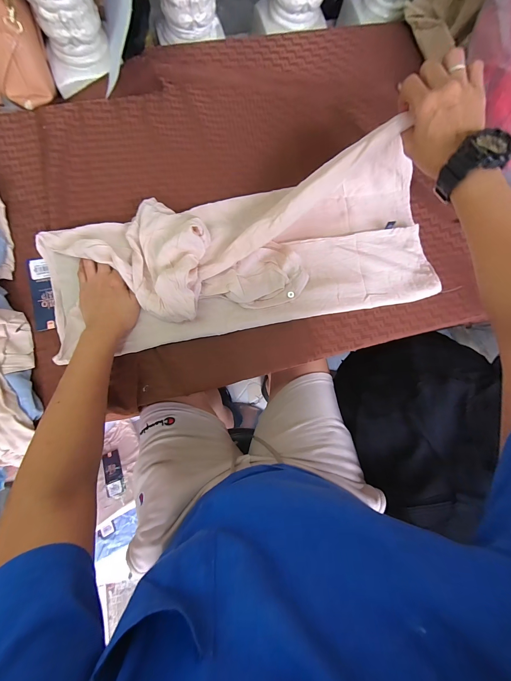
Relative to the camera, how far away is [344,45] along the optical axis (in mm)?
527

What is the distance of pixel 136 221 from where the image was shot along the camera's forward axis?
0.446 metres

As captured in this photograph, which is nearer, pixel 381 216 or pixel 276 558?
pixel 276 558

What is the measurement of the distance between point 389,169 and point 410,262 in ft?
0.540

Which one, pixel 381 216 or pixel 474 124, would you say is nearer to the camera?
pixel 474 124

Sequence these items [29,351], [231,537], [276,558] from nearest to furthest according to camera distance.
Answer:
1. [276,558]
2. [231,537]
3. [29,351]

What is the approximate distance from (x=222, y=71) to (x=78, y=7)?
0.235 meters

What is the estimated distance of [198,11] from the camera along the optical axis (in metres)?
0.478

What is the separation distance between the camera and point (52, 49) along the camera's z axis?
49.5cm

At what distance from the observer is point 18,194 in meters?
0.462

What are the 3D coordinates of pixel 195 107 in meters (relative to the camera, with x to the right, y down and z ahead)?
(-0.110, -0.430, 0.513)

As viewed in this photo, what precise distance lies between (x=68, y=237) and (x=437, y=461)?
714 millimetres

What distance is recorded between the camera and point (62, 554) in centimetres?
24.3

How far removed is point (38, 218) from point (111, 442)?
64.5cm

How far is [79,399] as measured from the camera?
13.54 inches

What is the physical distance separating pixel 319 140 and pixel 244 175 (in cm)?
16.3

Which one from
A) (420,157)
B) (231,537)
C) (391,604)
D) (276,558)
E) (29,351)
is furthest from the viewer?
(29,351)

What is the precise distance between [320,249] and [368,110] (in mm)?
295

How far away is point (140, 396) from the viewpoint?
44.2 centimetres

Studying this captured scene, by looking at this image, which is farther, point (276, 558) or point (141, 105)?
point (141, 105)

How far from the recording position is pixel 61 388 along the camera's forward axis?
0.347 meters

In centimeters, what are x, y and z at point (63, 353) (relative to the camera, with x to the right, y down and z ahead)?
(-29.1, 2.0, 42.1)

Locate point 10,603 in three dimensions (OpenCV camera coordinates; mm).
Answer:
(-181, 195, 206)
